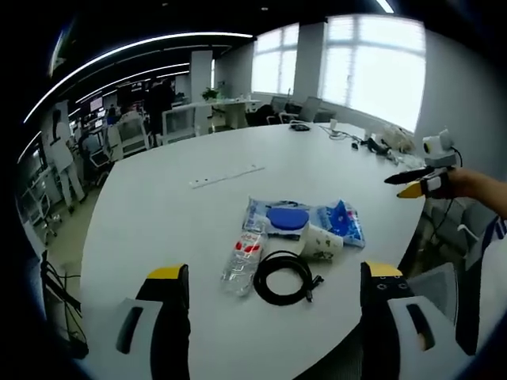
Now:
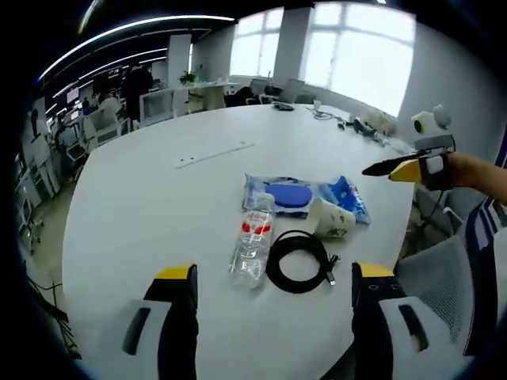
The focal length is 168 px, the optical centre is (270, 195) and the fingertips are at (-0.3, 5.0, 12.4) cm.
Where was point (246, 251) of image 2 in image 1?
[235, 265]
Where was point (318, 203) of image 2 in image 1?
[306, 229]
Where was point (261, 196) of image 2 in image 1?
[259, 219]
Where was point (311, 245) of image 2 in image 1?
[298, 265]
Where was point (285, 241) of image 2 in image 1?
[273, 259]
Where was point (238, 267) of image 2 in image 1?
[228, 277]
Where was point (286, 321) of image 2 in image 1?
[265, 327]
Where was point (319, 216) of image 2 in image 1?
[305, 240]
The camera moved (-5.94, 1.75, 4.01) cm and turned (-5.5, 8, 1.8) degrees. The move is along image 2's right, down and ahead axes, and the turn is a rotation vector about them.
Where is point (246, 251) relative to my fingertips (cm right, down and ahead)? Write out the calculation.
Same point in image 1: (235, 265)
Lens distortion: small
Corrected for the turn = (235, 265) rotated by (5.5, -8, -1.8) degrees = (213, 250)
Disparity in x = 213 - 246 = -33 px
Pixels from centre = 213 - 270 = -57 px
Depth = (focal length · move right - pixels from centre · move ahead) / disparity = (168 · (-5.94) - (-57) · 4.01) / (-33) = (-997.92 - (-228.57)) / (-33) = -769.35 / (-33) = 23.3 cm
Right of the camera ≈ -3.5 cm
Down from the camera ≈ 8.2 cm
From the fingertips = (right, down, depth) - fingertips = (-3.5, 8.2, 23.3) - (-0.3, 5.0, 12.4) = (-3.2, 3.2, 10.9) cm
Between the fingers? no
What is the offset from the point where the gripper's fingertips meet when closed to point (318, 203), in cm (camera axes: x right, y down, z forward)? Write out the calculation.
Same point in image 1: (306, 229)
Lens distortion: small
Corrected for the turn = (306, 229) rotated by (5.5, -8, -1.8) degrees = (282, 211)
Disparity in x = 282 - 318 = -36 px
Pixels from centre = 282 - 270 = 12 px
Depth = (focal length · move right - pixels from centre · move ahead) / disparity = (168 · (-5.94) - 12 · 4.01) / (-36) = (-997.92 - 48.12) / (-36) = -1046.04 / (-36) = 29.1 cm
Right of the camera ≈ 8.7 cm
Down from the camera ≈ 1.5 cm
From the fingertips = (right, down, depth) - fingertips = (8.7, 1.5, 29.1) - (-0.3, 5.0, 12.4) = (9.0, -3.5, 16.7) cm
Between the fingers? no
